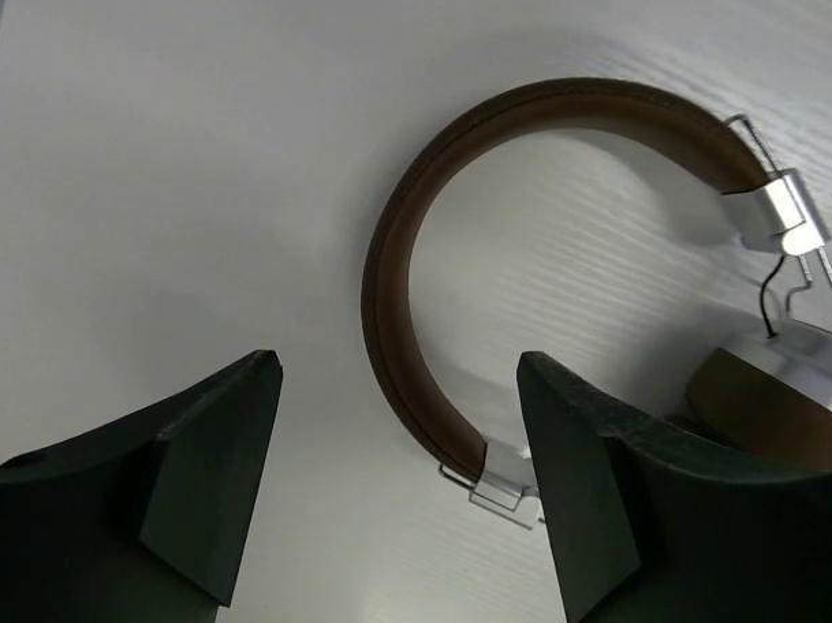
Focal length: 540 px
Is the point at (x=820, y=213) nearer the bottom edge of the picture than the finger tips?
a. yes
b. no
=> b
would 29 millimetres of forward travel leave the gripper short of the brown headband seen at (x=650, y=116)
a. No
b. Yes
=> b
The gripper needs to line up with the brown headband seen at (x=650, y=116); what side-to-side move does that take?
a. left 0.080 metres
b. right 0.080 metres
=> b
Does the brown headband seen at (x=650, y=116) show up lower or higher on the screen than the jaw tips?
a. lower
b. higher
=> b
